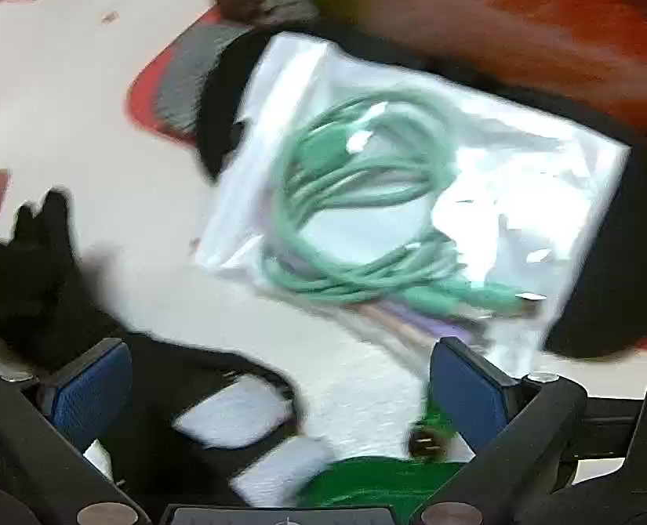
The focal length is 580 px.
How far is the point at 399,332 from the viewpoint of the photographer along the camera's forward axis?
20.9 cm

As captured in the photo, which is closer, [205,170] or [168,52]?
[205,170]

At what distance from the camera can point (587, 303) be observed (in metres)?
0.191

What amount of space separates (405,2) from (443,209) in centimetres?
8.6

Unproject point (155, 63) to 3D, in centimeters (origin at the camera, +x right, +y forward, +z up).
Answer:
(-10.0, 32.7, 11.8)

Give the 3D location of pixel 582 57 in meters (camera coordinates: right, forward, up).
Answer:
(0.096, 0.191, 0.073)

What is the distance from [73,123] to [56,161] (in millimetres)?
28

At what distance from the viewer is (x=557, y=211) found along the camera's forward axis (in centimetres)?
19.6

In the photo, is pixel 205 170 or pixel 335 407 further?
pixel 205 170

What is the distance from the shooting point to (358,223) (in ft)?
0.740

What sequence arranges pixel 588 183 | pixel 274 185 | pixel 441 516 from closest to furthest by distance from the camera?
pixel 441 516, pixel 588 183, pixel 274 185

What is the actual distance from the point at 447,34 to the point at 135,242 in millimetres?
164

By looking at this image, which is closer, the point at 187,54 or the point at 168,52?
the point at 187,54

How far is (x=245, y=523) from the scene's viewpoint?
59 mm

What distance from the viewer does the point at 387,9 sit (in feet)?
0.743

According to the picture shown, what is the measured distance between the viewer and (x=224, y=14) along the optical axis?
29.1cm

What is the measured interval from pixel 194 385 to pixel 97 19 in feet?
0.966

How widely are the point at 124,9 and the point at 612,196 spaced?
1.111 feet

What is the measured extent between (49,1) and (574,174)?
406 mm

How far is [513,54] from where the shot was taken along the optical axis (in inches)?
8.20

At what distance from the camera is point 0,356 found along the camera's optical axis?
234 millimetres

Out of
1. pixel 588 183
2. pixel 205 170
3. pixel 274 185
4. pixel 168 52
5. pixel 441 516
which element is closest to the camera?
pixel 441 516

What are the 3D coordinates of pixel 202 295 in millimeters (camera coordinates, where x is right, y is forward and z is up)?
(-49, 237, -14)
